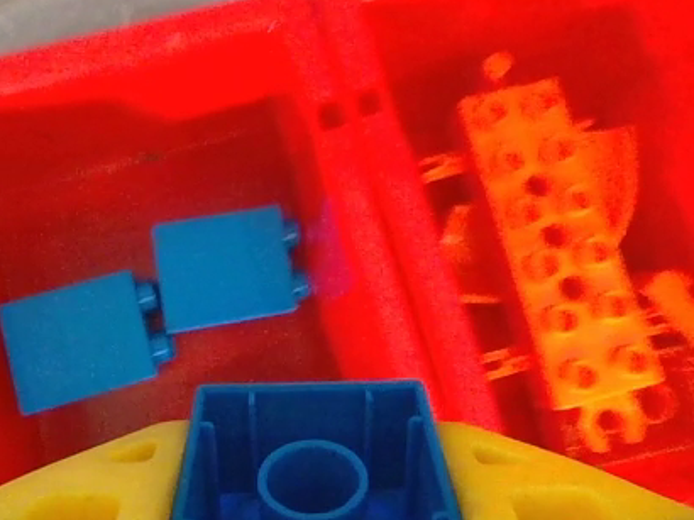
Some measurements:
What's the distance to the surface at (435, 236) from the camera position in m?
I'd say 0.156 m.
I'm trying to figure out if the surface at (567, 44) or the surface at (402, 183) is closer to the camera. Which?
The surface at (402, 183) is nearer.
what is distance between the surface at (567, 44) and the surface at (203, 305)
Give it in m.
roughly 0.139 m
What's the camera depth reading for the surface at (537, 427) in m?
0.214 m.
